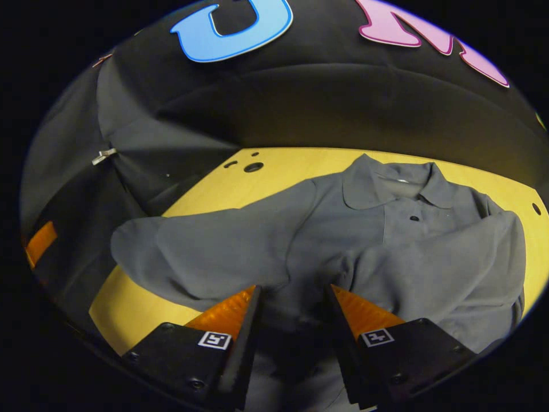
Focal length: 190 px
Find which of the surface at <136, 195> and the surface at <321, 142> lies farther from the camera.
the surface at <136, 195>
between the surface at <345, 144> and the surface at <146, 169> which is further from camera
the surface at <146, 169>
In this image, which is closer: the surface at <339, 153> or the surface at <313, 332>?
the surface at <313, 332>
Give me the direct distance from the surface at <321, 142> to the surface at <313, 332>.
about 45.6 cm
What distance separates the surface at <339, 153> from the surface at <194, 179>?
about 47.9 cm
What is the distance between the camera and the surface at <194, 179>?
about 60.0 cm
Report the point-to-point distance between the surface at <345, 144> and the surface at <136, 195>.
about 79.0 cm
